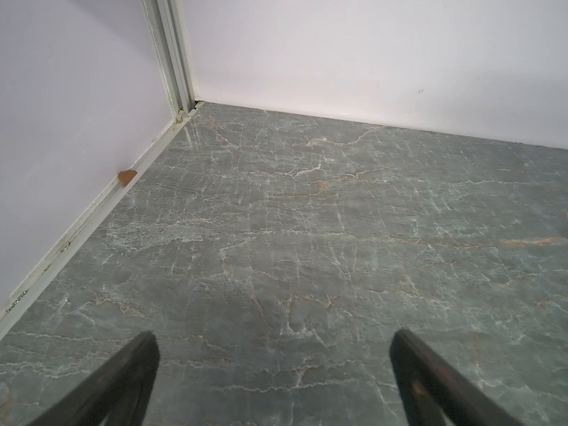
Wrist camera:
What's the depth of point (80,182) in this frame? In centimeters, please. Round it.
27cm.
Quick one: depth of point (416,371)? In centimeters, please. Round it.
8cm.
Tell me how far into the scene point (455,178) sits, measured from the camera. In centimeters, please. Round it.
31cm.
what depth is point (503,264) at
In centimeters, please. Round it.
23cm.
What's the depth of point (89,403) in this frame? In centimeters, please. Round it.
6cm.
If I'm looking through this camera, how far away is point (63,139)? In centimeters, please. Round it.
24cm.
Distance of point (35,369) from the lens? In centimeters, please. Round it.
15cm.
